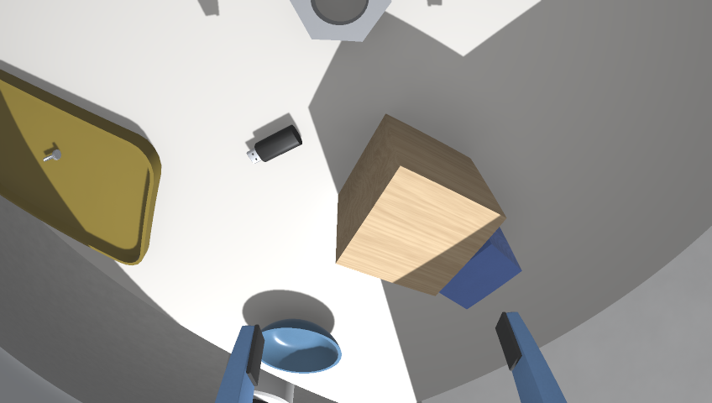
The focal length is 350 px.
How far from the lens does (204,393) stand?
1.986 meters

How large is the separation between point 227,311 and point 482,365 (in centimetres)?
27.9

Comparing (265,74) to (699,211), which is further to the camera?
(699,211)

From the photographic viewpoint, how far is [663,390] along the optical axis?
0.278 meters

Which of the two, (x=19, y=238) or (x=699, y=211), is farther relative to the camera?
(x=19, y=238)

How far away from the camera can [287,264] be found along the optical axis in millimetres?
243

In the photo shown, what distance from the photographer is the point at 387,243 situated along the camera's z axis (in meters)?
0.155

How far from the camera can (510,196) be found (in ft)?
0.700

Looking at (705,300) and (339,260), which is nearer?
(339,260)

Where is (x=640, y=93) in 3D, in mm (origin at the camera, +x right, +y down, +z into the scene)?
(189, -72, 168)

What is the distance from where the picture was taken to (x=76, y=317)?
1.539 metres

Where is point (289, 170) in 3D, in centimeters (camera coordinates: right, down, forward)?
(-3.9, -1.8, 19.9)

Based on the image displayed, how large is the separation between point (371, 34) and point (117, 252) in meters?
0.245

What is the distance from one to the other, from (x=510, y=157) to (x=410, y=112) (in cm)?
7.0

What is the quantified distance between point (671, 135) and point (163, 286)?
0.432 m

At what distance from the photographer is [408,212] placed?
0.477 feet

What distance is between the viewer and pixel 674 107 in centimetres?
17.1

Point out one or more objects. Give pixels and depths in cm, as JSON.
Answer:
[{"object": "tray", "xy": [84, 174], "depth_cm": 19.1}, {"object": "block", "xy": [413, 210], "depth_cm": 14.5}, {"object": "bowl", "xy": [299, 347], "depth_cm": 29.9}, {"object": "bolt", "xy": [54, 154], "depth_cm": 17.4}, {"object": "plug", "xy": [275, 144], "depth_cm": 18.0}]
